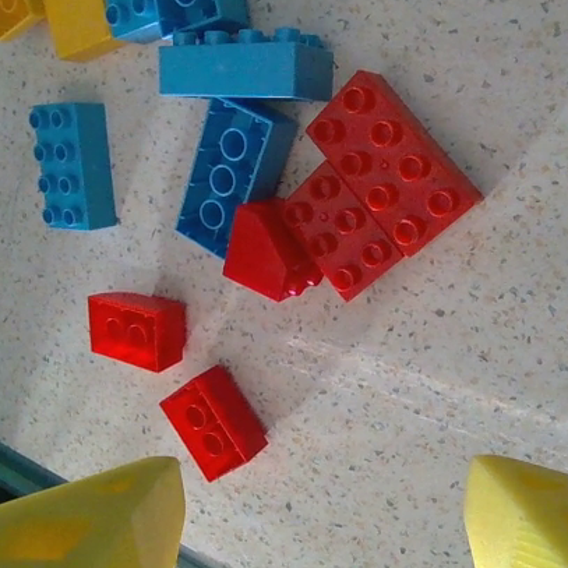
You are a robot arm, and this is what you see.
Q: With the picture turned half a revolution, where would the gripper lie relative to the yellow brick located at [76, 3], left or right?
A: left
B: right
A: A
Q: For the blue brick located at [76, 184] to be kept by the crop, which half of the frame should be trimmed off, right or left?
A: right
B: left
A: A
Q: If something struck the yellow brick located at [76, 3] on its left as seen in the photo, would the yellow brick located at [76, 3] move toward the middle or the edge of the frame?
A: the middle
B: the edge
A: A
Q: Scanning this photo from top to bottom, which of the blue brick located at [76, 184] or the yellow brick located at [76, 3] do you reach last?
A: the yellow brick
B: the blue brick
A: B
